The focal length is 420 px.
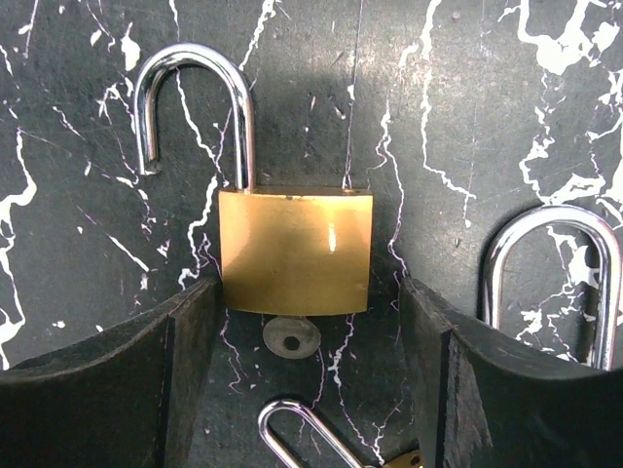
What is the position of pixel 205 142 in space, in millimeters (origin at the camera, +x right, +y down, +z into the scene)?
(-34, -30, 140)

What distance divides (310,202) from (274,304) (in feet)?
0.122

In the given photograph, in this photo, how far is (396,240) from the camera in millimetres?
146

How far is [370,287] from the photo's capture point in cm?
15.2

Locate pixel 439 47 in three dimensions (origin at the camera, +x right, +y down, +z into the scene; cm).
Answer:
(4.0, -5.7, 12.8)

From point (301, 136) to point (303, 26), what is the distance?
0.033 m

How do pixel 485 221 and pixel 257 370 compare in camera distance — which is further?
pixel 257 370

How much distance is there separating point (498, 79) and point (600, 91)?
0.033 m

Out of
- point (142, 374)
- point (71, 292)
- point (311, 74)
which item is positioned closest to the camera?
point (142, 374)

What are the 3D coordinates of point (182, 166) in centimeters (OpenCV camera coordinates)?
(-4.3, -2.2, 14.2)

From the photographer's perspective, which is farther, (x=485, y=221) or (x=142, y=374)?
(x=485, y=221)

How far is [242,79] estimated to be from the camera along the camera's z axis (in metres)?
0.133

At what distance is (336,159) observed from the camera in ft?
0.458

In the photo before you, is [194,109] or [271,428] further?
[271,428]

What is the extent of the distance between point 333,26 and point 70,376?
0.374ft

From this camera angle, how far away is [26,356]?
16.6 cm

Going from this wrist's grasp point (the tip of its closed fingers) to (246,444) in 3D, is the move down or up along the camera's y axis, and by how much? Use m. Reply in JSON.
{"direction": "down", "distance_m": 0.068}

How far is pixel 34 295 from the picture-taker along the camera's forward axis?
6.23 inches

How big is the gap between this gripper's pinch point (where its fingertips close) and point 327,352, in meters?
0.029

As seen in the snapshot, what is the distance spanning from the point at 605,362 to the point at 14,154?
0.222 m

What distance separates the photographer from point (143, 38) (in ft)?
0.432

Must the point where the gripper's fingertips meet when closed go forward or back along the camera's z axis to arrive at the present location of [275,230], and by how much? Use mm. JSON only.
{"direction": "back", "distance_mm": 18}

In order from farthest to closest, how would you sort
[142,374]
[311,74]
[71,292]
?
[71,292] > [311,74] > [142,374]

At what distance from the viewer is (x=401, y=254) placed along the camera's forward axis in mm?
148

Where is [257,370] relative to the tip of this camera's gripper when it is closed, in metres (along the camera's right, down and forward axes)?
(-0.019, 0.034, 0.014)

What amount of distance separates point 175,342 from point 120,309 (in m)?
0.062

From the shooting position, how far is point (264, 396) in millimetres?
167
